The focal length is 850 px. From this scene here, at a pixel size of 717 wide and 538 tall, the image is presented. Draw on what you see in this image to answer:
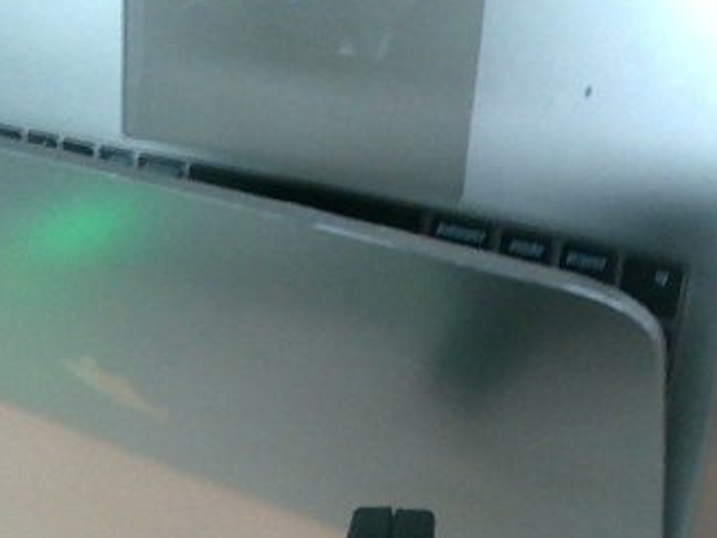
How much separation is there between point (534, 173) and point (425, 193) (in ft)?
0.118

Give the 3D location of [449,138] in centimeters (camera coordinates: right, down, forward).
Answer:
(2.8, -3.9, 25.3)

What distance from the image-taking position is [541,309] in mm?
168

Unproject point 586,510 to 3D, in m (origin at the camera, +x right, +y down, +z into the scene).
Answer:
(0.060, 0.063, 0.217)

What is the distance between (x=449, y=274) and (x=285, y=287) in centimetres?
5.1

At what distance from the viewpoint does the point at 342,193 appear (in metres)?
0.275

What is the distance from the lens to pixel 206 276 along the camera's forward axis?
224 mm

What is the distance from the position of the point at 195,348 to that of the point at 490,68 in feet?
0.395

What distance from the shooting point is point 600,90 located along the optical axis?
227mm

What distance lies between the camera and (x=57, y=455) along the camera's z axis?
0.384 meters

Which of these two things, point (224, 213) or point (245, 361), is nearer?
point (224, 213)

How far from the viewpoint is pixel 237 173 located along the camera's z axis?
295mm

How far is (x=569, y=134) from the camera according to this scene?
0.234m

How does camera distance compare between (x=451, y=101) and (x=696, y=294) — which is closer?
(x=696, y=294)

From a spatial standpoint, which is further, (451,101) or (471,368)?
(451,101)

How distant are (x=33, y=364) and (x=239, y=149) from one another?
0.412 feet

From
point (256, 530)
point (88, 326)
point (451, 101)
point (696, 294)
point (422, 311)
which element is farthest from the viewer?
point (256, 530)

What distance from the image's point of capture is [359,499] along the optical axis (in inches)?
11.23

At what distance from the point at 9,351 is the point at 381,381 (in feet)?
0.618

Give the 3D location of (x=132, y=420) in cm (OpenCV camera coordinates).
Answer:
(-8.5, 5.8, 33.3)

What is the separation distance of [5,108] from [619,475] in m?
0.271

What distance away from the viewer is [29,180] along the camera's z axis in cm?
23.2

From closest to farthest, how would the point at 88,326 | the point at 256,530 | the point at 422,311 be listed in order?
the point at 422,311 → the point at 88,326 → the point at 256,530
